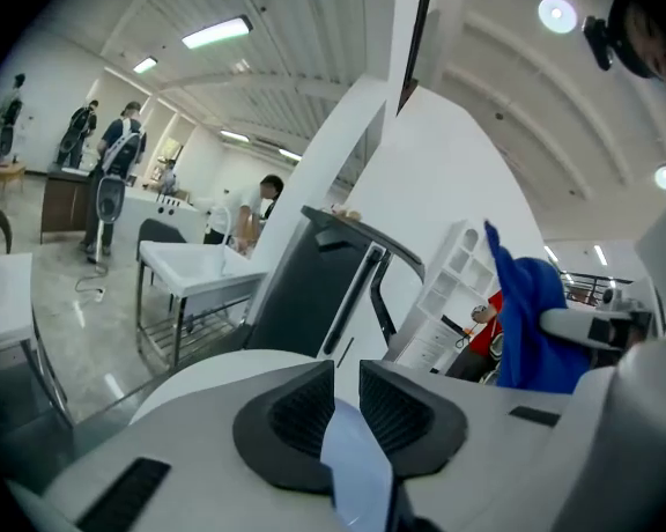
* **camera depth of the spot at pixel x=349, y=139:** 4 feet.
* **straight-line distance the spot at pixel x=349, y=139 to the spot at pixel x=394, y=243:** 3 feet.
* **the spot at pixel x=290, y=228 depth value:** 4 feet.
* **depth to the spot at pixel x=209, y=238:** 5 feet.
